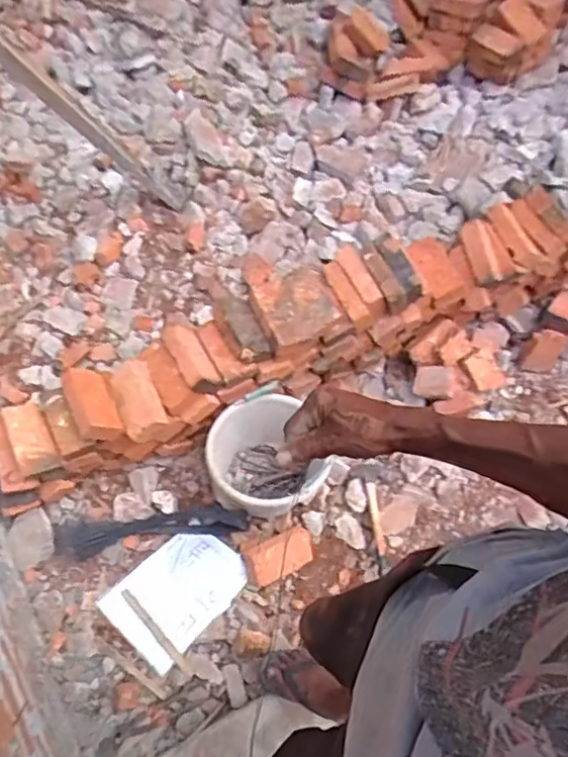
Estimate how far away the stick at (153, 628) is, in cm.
130.4
